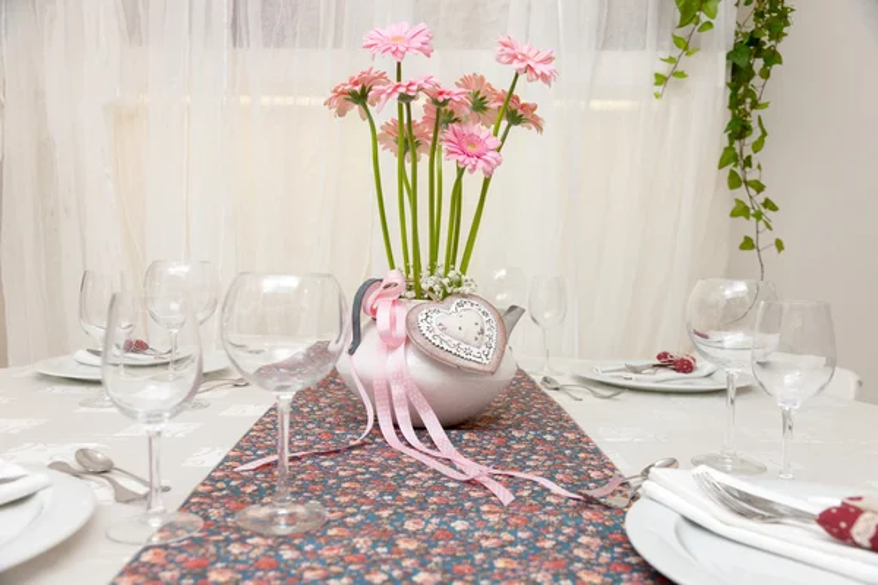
Range to the pink ribbon near (409, 394)? Reply in plain English.

Relative to the camera, the pink ribbon near (409, 394) sits at a depth of 1.3 m.

Range to the pink flower bouquet? Reply in plain English.

Relative to the camera, the pink flower bouquet sits at a depth of 1.4 m.

Range to the white plate near (95, 372)? Reply in plain English.

Relative to the camera, the white plate near (95, 372) sits at a depth of 1.6 m.

Range to the wine glass near (283, 364)? Reply in plain English.

Relative to the camera, the wine glass near (283, 364) sits at a depth of 1.1 m.

Range to the fork near (747, 506)? Reply in plain English.

Relative to the camera, the fork near (747, 506) sits at a depth of 1.0 m.

Range to the napkin near (665, 373)? Reply in plain English.

Relative to the camera, the napkin near (665, 373) sits at a depth of 1.7 m.

I'm trying to figure out if the spot at pixel (458, 323) or the spot at pixel (284, 284) is closer to the camera. Which? Reply in plain English.

The nearer to the camera, of the spot at pixel (458, 323) and the spot at pixel (284, 284), is the spot at pixel (284, 284).

